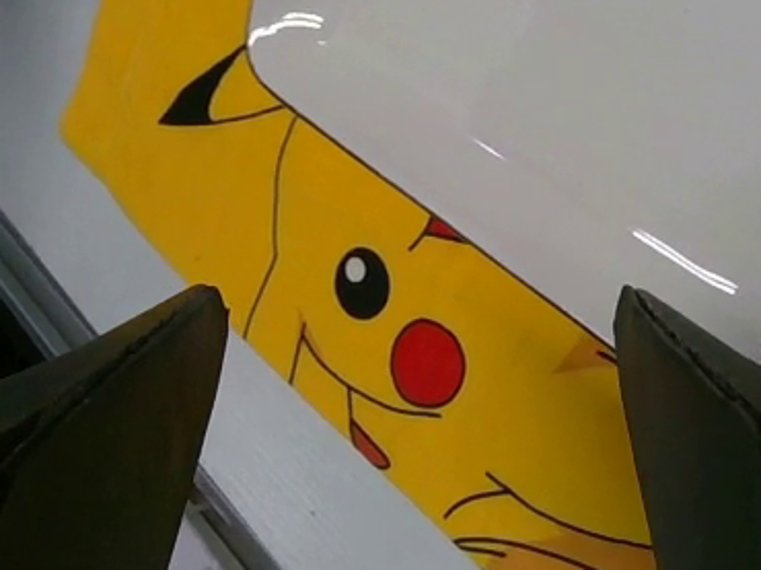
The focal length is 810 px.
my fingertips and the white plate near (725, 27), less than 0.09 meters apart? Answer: No.
